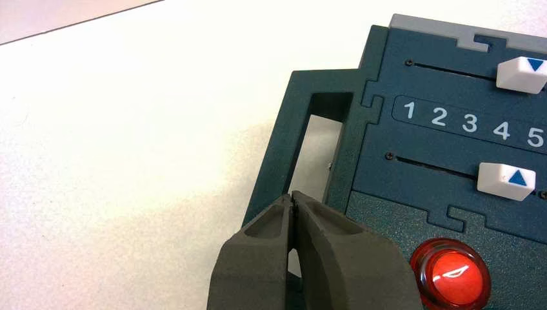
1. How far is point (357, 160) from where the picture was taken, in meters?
Point (357, 160) sits about 0.143 m away.
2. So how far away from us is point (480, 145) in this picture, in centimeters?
Point (480, 145) sits about 13.9 cm away.
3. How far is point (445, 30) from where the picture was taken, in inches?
That's 6.2 in.
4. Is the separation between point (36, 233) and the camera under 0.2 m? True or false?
False.
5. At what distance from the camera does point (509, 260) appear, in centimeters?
The depth is 12.4 cm.
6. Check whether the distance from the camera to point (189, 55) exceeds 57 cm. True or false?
False.
